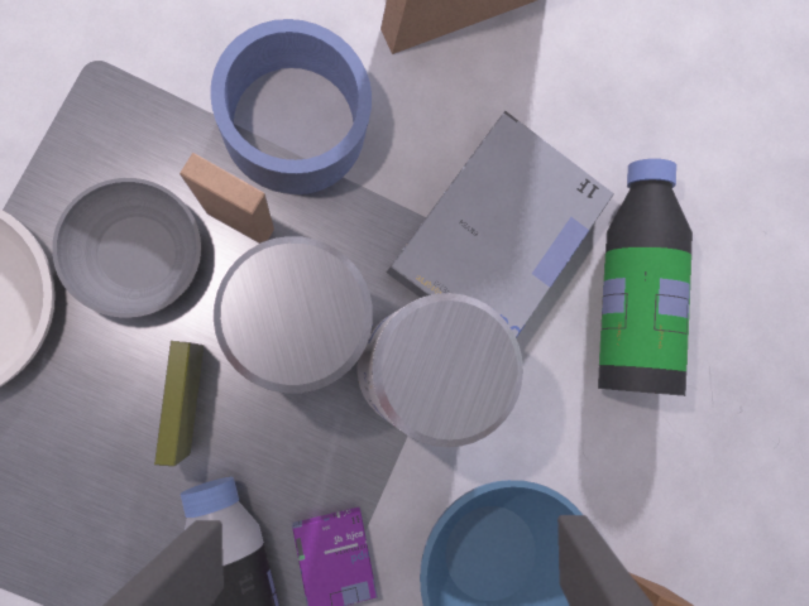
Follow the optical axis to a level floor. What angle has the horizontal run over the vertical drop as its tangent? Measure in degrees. 10 degrees
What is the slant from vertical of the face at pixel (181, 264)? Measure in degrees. 52 degrees
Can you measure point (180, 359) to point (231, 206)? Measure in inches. 3.5 inches
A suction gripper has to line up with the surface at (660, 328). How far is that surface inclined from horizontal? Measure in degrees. 7 degrees
